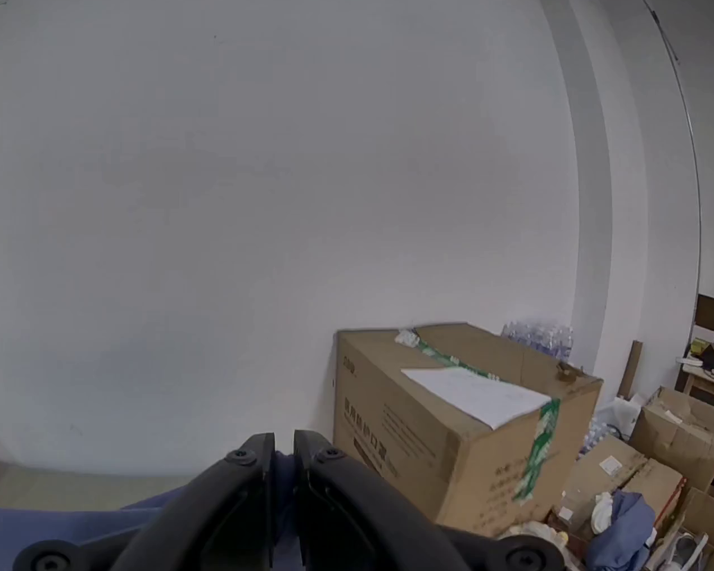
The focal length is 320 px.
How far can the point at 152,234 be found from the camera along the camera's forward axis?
2.472 feet

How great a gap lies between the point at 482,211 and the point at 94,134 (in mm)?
1346

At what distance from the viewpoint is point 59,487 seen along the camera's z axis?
22.70 inches

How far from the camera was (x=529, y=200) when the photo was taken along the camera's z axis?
1299 millimetres

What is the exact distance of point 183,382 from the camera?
0.843 metres

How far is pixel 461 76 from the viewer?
1087 millimetres

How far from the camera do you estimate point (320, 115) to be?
0.891 m

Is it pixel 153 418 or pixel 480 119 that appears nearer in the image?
pixel 153 418

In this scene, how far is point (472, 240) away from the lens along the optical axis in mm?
1182

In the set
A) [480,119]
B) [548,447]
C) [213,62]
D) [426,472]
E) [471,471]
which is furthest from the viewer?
[480,119]

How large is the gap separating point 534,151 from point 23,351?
2173 millimetres

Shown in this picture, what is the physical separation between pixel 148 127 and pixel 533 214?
1.525 m

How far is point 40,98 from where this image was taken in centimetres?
52.2

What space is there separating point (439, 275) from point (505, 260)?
365mm

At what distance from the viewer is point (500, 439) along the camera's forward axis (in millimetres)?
508

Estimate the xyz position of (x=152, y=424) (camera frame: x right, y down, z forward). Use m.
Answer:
(-0.640, 0.451, 0.811)

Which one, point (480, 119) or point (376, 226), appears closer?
point (376, 226)

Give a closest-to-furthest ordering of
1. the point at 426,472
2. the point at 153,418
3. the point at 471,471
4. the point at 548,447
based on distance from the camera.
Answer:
the point at 471,471 → the point at 426,472 → the point at 548,447 → the point at 153,418

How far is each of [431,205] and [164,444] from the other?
1.220 m

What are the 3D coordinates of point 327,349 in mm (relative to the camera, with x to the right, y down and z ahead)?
(-93, 208, 1019)

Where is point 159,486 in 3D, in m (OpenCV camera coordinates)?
(-0.609, 0.662, 0.759)

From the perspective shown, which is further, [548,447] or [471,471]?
[548,447]

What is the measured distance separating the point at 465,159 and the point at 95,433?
1.633m
